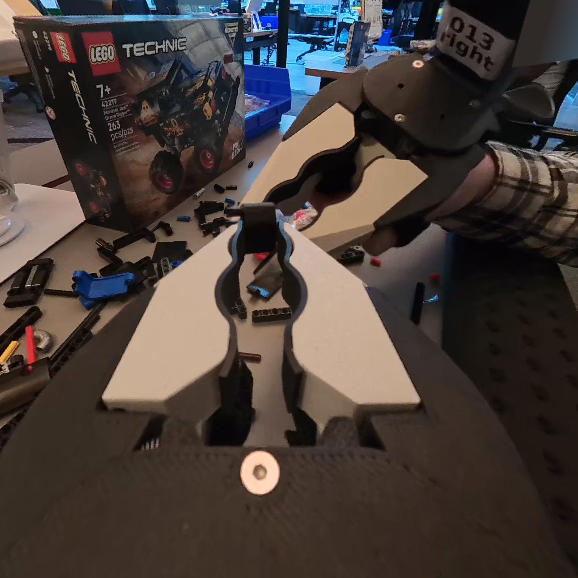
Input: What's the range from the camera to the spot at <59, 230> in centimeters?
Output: 31.9
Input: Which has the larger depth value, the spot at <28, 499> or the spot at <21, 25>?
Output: spot at <21, 25>
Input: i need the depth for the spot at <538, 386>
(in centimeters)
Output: 22.0
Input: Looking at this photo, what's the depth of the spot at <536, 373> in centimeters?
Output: 22.6
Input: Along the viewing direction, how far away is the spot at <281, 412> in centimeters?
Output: 21.0
